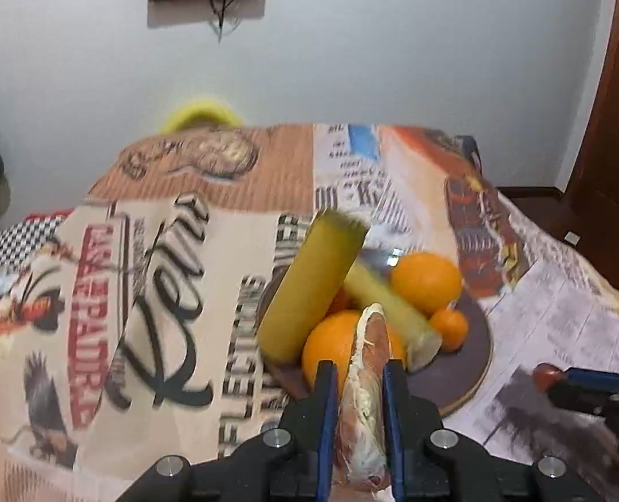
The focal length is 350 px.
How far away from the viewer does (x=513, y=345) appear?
0.268 metres

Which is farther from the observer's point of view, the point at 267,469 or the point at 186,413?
the point at 186,413

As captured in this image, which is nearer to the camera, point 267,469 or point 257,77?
point 267,469

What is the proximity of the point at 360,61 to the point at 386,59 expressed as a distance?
0.360 ft

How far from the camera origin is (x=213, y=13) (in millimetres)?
993

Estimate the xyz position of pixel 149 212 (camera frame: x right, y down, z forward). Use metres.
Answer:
(-0.200, -0.050, 0.405)

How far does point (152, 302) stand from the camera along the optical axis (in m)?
0.279

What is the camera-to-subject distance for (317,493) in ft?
0.201

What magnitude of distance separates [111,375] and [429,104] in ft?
5.091

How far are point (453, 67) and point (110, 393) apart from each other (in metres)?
1.625

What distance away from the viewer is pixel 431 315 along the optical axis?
0.886 feet

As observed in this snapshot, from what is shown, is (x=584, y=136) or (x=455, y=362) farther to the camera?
(x=584, y=136)

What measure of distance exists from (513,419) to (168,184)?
1.526ft

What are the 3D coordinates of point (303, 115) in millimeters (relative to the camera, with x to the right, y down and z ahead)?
(-35, -532, 1317)

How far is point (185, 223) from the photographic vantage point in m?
0.367

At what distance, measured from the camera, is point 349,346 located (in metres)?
0.200

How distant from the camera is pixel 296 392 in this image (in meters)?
0.218

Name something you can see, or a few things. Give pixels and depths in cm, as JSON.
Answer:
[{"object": "pale orange-white pomelo wedge", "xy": [365, 405], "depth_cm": 9.7}, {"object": "dark round plate", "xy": [468, 365], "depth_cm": 24.1}]
